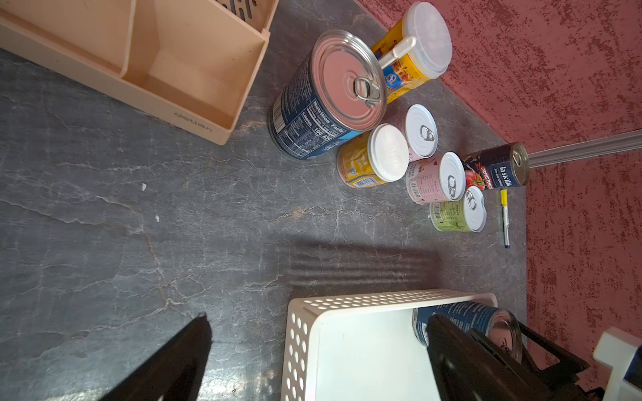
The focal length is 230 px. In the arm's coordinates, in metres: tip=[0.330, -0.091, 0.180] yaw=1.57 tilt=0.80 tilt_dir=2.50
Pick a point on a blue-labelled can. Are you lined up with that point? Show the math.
Blue-labelled can: pixel (454, 310)
Spot straight below the gripper: (234, 271)
Gap right in the image ≈ 0.289 m
Gap up in the image ≈ -0.066 m
Image right, in the arm's axes = (cos(yaw), sin(yaw)) = (cos(1.57), sin(1.57)) = (0.001, 1.000)
Image up, in the arm's axes = (-sin(yaw), cos(yaw)) = (-1.000, 0.001)
Move = gap right × image right + gap up × image up = 0.289 × (0.001, 1.000) + (-0.066) × (-1.000, 0.001) = (0.066, 0.289) m
Target = tip + move = (0.330, -0.091) + (0.066, 0.289) = (0.396, 0.198) m
Length of the move = √(0.066² + 0.289²) = 0.296 m
Lined up (within 0.02 m)? 0.296 ≥ 0.02, so no
